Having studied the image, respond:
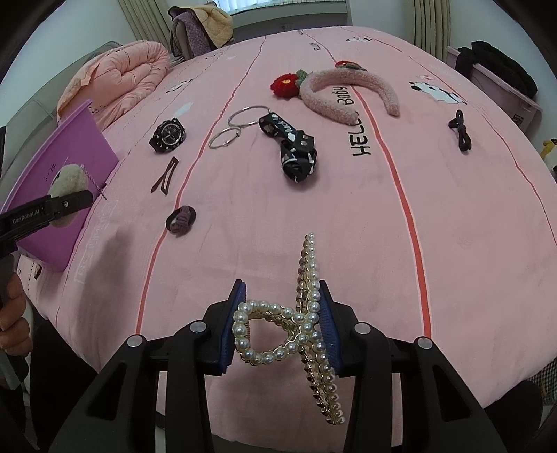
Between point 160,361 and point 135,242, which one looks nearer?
point 160,361

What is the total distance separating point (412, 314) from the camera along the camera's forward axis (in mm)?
124

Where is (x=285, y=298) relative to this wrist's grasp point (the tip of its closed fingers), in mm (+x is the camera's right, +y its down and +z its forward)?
(3, 8, 25)

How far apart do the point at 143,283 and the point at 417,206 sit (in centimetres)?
27.9

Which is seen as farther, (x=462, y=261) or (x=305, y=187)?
(x=305, y=187)

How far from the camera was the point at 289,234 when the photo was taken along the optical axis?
181 millimetres

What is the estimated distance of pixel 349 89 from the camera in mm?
294

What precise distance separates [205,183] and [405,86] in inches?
15.41

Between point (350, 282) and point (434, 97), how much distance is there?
0.375 m

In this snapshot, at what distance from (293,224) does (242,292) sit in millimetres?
91

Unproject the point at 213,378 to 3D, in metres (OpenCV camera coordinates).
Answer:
(-0.052, 0.109, 0.134)

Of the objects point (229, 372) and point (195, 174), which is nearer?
point (229, 372)

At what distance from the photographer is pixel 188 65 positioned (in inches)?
37.76

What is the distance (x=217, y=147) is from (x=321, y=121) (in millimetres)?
150

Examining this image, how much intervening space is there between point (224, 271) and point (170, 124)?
0.293 metres

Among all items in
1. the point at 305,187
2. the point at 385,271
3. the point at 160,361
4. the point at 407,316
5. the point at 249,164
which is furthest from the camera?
the point at 249,164

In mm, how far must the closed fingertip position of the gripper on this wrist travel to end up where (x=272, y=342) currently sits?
40

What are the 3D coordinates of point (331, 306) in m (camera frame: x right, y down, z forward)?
(0.024, 0.032, 0.095)

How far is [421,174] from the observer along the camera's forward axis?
180 millimetres

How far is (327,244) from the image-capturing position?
6.62 inches

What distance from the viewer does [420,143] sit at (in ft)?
0.660

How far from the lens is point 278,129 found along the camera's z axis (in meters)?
0.231

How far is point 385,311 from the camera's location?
131 mm

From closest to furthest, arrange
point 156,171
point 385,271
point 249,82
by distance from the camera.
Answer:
point 385,271, point 156,171, point 249,82

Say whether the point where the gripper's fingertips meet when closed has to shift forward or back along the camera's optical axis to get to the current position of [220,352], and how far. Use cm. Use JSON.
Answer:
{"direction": "back", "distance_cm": 6.3}

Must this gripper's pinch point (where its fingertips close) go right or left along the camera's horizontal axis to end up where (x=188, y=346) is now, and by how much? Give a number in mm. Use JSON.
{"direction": "left", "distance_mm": 34}

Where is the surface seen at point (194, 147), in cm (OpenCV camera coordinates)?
(-13.6, -14.3, 29.9)
